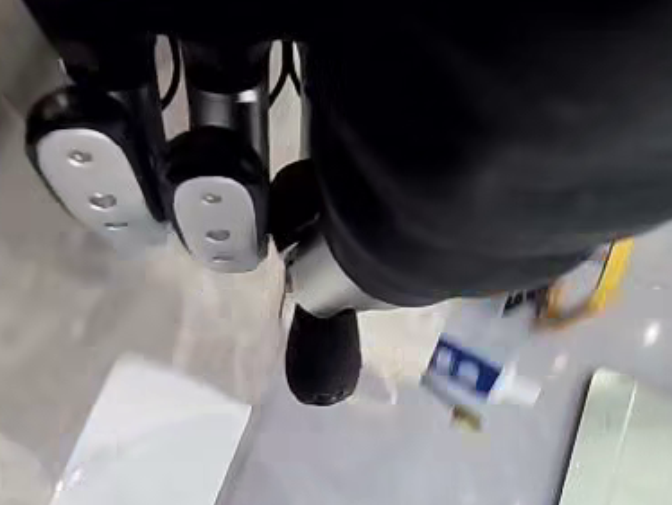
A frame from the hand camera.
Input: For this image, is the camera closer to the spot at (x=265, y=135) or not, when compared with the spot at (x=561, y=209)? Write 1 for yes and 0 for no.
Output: 0
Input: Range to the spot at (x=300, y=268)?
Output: The range from the camera to the spot at (x=300, y=268) is 4 inches.
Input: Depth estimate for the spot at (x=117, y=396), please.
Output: The spot at (x=117, y=396) appears at a camera distance of 8 inches.
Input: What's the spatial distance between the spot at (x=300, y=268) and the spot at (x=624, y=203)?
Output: Straight-line distance, the spot at (x=300, y=268) to the spot at (x=624, y=203): 2 inches.
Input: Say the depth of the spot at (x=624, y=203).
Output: The distance between the lens and the spot at (x=624, y=203) is 3 inches.
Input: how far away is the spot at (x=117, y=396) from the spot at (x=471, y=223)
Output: The actual distance between the spot at (x=471, y=223) and the spot at (x=117, y=396) is close to 7 inches.
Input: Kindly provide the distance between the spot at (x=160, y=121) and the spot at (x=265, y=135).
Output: The straight-line distance between the spot at (x=160, y=121) and the spot at (x=265, y=135) is 1 inch.
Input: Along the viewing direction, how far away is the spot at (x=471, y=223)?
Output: The camera depth at the spot at (x=471, y=223) is 3 inches.
